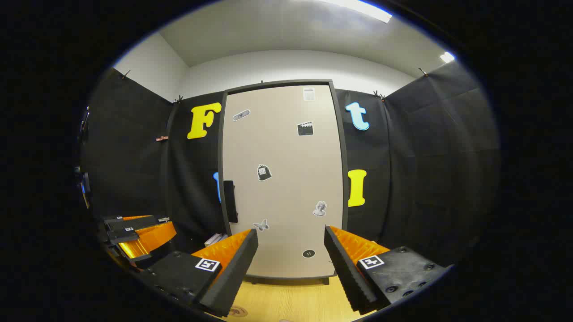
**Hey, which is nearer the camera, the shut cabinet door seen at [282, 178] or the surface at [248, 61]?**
The shut cabinet door seen at [282, 178]

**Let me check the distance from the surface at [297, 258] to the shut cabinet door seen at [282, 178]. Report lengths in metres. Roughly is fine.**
0.31 m

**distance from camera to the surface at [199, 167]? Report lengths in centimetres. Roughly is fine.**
85 cm

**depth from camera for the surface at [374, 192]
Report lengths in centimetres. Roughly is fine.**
90 cm

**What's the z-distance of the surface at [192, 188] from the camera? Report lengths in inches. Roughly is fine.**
33 in

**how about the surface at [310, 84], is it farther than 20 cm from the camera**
Yep

